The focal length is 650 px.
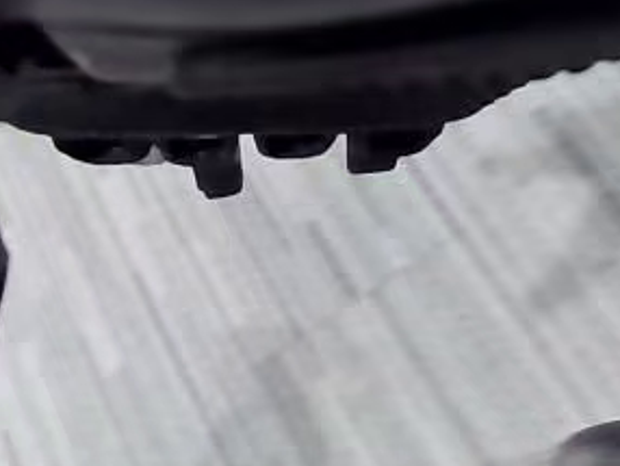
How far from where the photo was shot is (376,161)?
114 millimetres

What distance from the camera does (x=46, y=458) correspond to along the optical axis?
806 mm

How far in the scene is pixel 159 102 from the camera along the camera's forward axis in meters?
0.06

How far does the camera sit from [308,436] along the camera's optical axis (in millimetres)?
682

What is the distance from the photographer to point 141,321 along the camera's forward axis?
76.3cm

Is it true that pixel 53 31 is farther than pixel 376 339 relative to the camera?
No

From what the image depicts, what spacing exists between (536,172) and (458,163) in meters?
0.07

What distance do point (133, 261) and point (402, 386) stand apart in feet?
1.13

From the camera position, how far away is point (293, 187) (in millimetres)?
704

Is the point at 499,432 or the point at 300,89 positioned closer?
the point at 300,89

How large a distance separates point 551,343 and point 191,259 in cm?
37.3

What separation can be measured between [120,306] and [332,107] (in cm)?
75.4

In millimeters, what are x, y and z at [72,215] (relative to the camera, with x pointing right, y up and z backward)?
(-303, 21, -809)

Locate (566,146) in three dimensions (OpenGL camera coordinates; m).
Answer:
(0.214, 0.070, -0.615)

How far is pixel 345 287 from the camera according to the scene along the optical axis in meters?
0.68

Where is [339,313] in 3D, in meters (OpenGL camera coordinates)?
(0.029, -0.085, -0.678)

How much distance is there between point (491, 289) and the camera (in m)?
0.63

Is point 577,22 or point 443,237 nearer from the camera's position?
point 577,22

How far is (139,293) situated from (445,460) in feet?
1.26

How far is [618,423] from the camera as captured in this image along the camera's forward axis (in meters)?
0.48

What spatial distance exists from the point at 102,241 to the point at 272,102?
30.27 inches
